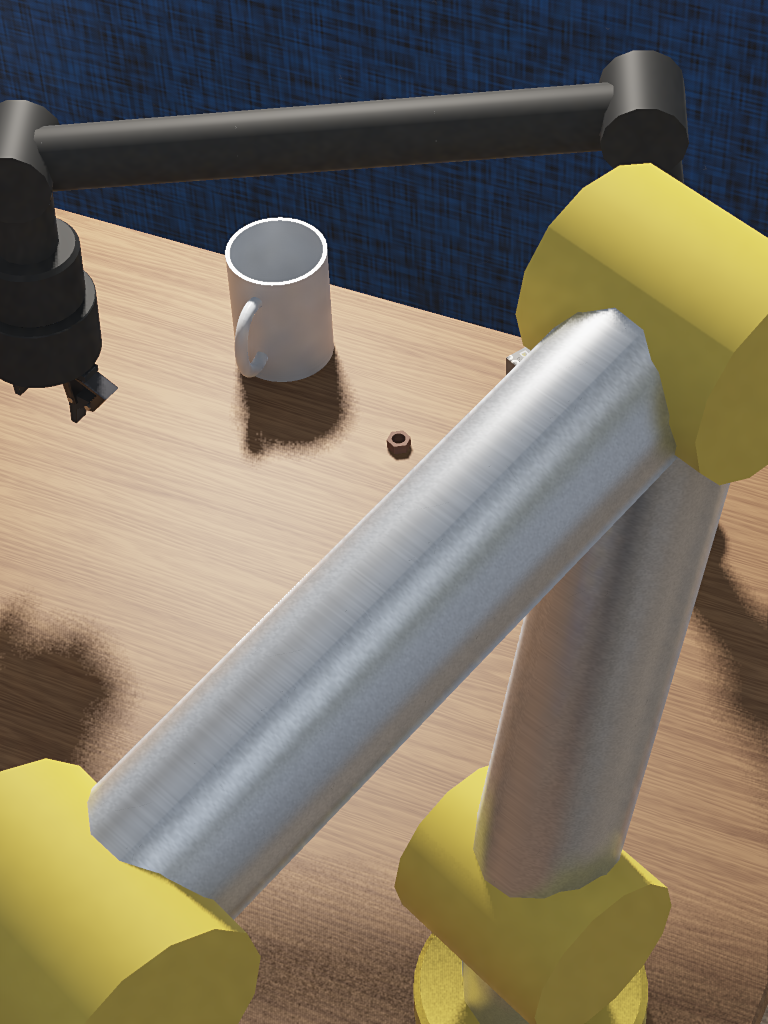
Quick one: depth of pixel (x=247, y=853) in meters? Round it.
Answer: around 1.0 metres
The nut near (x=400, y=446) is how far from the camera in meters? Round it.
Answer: around 1.8 metres
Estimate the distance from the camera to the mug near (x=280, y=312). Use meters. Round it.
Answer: around 1.8 metres
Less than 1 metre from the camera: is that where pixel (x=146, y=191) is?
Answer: no
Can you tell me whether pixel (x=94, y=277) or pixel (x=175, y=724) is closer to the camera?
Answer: pixel (x=175, y=724)
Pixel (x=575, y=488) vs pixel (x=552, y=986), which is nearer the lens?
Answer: pixel (x=575, y=488)
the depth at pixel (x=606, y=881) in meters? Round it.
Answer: around 1.3 metres
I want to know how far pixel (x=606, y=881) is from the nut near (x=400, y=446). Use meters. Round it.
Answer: around 0.6 metres
